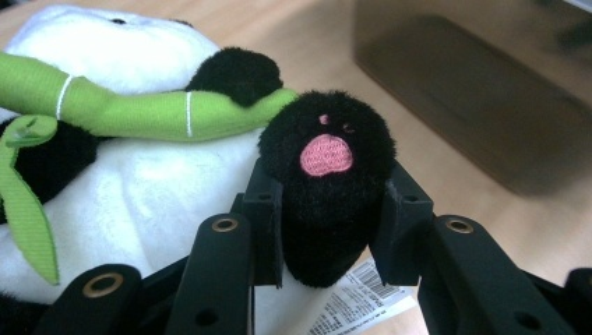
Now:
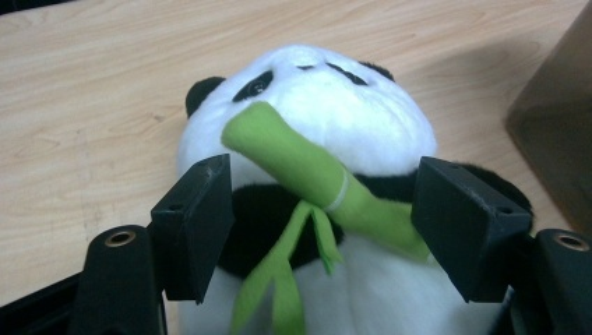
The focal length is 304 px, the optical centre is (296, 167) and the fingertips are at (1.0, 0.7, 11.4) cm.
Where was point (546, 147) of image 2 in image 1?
[392, 68]
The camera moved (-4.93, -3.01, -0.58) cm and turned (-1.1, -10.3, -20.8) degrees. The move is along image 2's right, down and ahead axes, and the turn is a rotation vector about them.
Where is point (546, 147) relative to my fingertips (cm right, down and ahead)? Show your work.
Same point in image 1: (392, 68)
Lens distortion: small
With the camera's turn undone = (392, 68) rotated by (1.1, 10.3, 20.8) degrees = (490, 107)
Disparity in x = 490 − 546 = -56 px
Pixels from centre = 490 − 296 = 194 px
Depth = (focal length × move right − pixels from centre × move ahead) / disparity = (304 × (-4.93) − 194 × (-0.58)) / (-56) = (-1498.72 − (-112.52)) / (-56) = -1386.2 / (-56) = 24.8 cm
Right of the camera ≈ 20.7 cm
Down from the camera ≈ -1.7 cm
From the fingertips = (right, down, depth) − fingertips = (20.7, -1.7, 24.8) − (1.0, 0.7, 11.4) = (19.7, -2.4, 13.4) cm
Between the fingers? no
